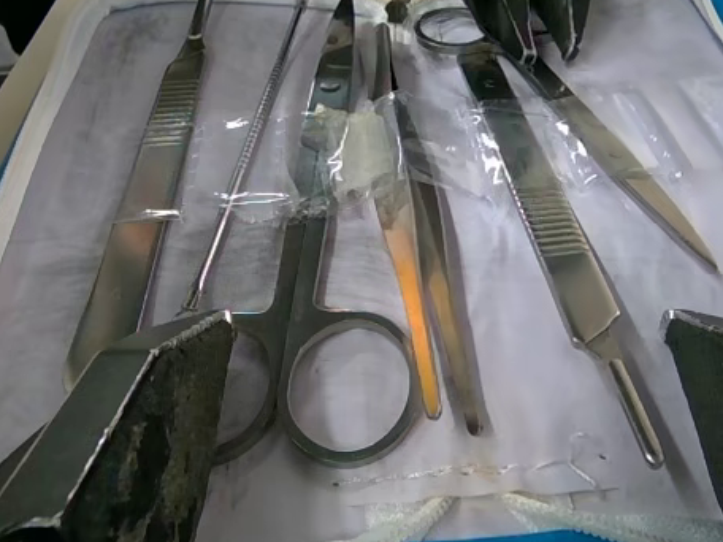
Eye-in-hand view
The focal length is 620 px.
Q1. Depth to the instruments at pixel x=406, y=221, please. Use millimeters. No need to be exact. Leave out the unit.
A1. 119

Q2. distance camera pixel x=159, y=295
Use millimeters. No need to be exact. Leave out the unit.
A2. 109

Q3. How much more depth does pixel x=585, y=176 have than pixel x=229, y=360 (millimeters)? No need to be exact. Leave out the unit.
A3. 26

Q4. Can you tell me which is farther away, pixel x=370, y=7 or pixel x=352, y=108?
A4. pixel x=370, y=7

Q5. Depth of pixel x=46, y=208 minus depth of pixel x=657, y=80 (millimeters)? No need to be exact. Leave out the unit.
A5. -24

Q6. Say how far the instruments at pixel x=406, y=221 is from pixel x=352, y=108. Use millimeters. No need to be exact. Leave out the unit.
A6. 38

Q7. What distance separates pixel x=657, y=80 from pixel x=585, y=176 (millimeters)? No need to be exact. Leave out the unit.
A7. 43

